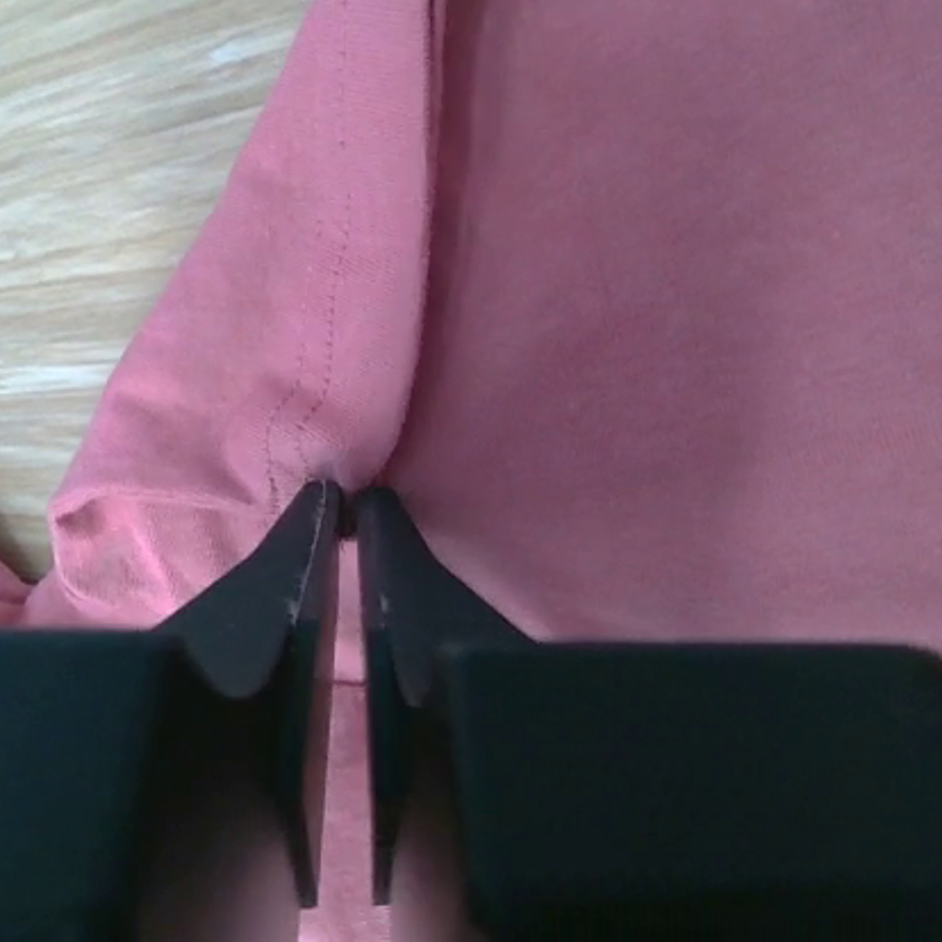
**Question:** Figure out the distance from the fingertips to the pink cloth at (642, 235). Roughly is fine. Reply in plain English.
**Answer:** The gap from the gripper tips to the pink cloth at (642, 235) is around 6cm.

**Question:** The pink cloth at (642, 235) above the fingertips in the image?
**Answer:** Yes.

